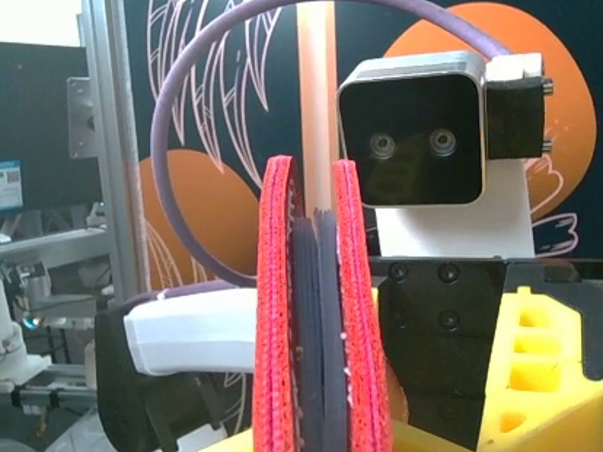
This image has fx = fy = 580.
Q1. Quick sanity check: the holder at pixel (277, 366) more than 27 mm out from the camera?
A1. yes

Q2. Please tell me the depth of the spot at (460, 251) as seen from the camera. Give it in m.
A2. About 0.192 m from the camera.

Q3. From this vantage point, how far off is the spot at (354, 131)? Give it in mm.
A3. Estimated at 180 mm.

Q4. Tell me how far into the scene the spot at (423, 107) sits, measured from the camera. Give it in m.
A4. 0.169 m from the camera.

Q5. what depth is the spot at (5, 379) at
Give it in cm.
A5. Approximately 123.1 cm.

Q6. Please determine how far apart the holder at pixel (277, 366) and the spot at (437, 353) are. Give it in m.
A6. Roughly 0.129 m.

